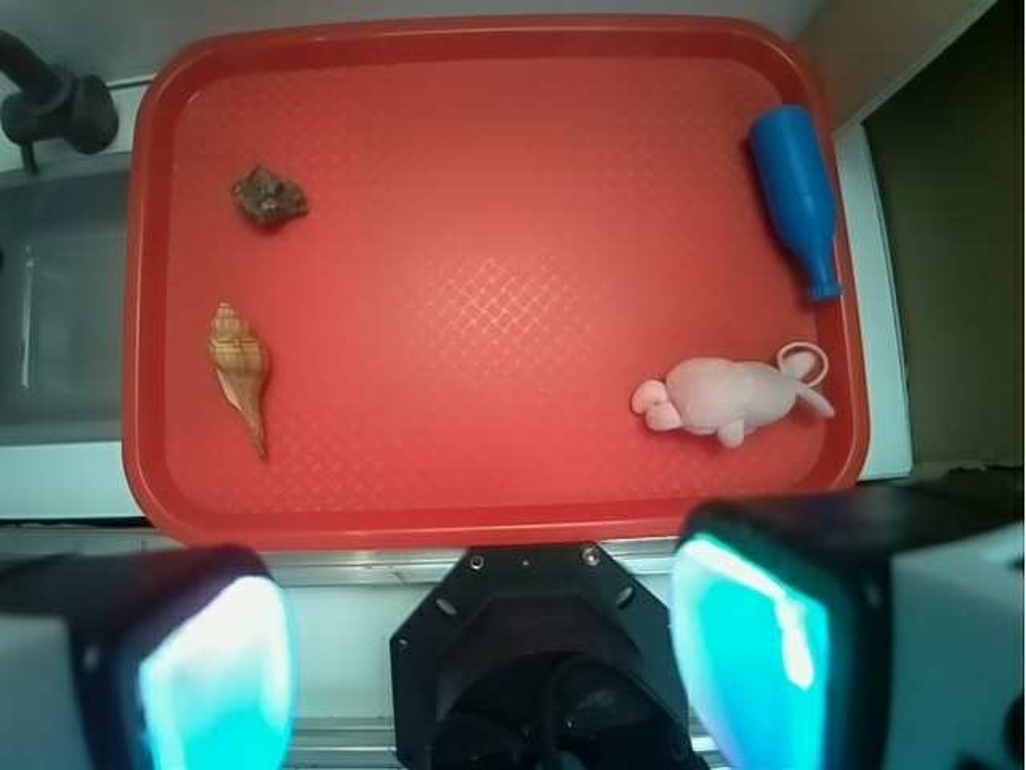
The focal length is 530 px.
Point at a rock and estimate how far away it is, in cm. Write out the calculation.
Pixel: (266, 194)
Edge pixels: (236, 183), (302, 216)
Size in pixels = √((302 - 236)² + (216 - 183)²) = 74 px
True size ≈ 3.8 cm
Depth = focal length · true size / size in pixels = 530 · 3.8 / 74 = 27.2 cm
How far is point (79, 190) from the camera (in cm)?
30.7
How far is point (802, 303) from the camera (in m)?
0.300
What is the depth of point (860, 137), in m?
0.321
